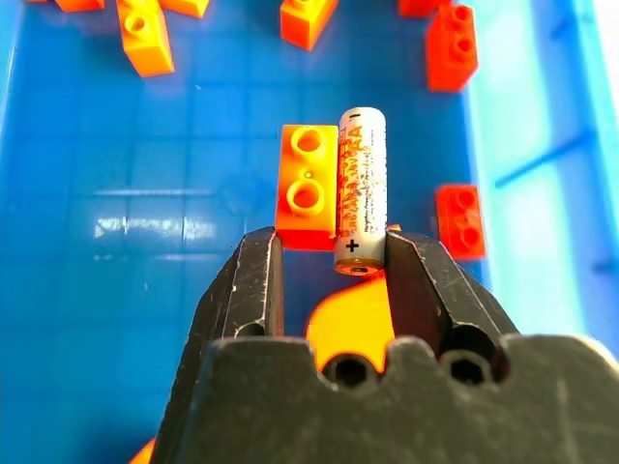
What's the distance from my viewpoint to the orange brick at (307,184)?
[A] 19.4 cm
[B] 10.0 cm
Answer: [B] 10.0 cm
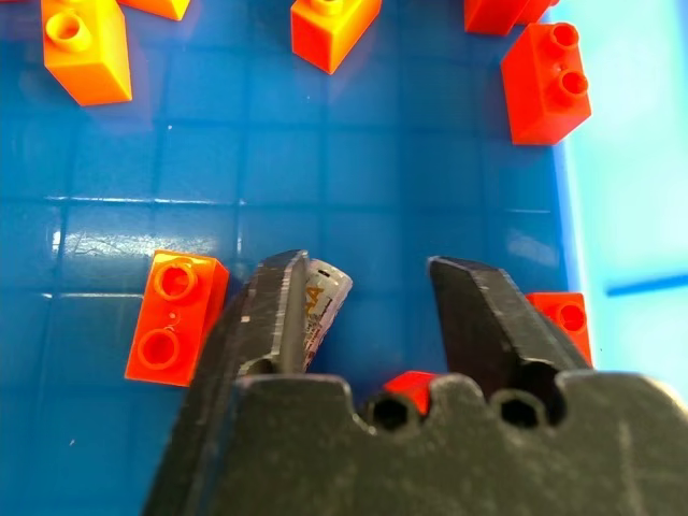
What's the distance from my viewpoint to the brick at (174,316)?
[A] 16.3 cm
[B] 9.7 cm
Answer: [B] 9.7 cm
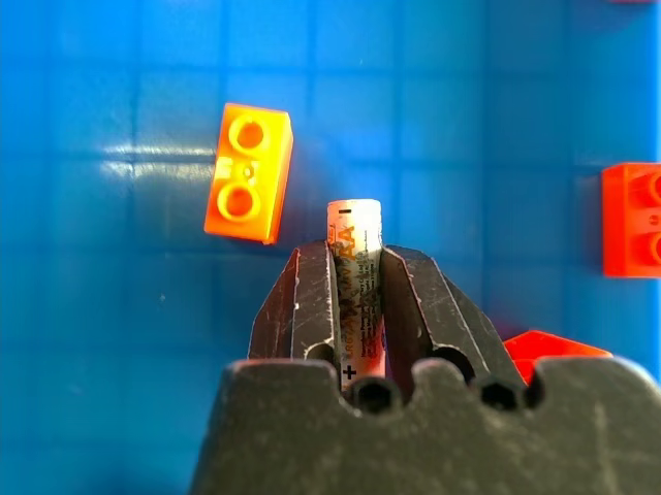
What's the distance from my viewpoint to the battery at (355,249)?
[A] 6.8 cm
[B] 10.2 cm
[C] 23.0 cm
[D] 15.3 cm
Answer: [B] 10.2 cm
